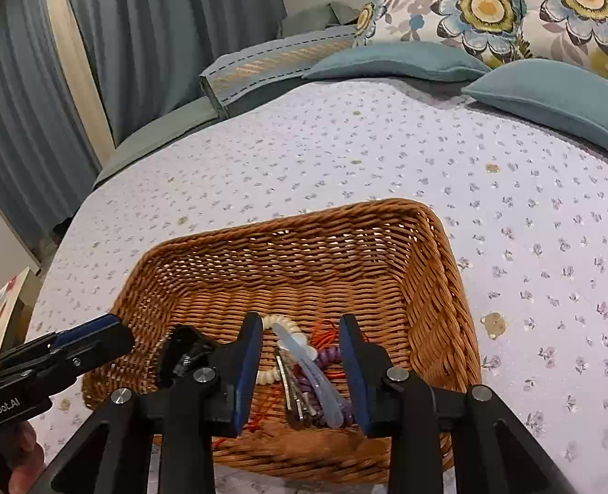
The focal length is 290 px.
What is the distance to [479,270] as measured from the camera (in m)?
0.220

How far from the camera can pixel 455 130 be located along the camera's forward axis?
41.8cm

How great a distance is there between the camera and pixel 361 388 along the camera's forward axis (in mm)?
78

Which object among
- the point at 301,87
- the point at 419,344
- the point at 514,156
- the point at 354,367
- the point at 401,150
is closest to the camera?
the point at 354,367

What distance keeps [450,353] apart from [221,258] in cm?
21.3

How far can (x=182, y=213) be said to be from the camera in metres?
0.448

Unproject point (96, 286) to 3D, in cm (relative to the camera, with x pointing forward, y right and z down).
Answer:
(35.5, -32.3, 6.2)

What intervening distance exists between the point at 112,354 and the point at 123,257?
335 millimetres

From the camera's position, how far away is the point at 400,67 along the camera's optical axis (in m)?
0.549

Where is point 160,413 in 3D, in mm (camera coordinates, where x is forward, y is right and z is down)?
(66, -42, 49)

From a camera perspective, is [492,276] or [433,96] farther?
[433,96]

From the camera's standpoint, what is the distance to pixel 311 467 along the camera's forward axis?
10.0cm

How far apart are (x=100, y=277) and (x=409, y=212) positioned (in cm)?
44.5

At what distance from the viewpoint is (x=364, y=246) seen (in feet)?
0.760

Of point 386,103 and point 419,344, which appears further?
point 386,103

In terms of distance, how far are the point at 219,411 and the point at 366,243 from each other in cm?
18.6

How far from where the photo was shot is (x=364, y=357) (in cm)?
9.0

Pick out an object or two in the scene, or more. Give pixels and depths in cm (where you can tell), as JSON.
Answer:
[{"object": "brown wicker basket", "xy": [302, 246], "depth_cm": 24.3}, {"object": "purple coil tie", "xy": [330, 357]}, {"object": "cream bead bracelet", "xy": [277, 325]}, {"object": "clear hair clip", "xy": [316, 375]}, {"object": "lilac flowered cover", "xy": [556, 265]}]
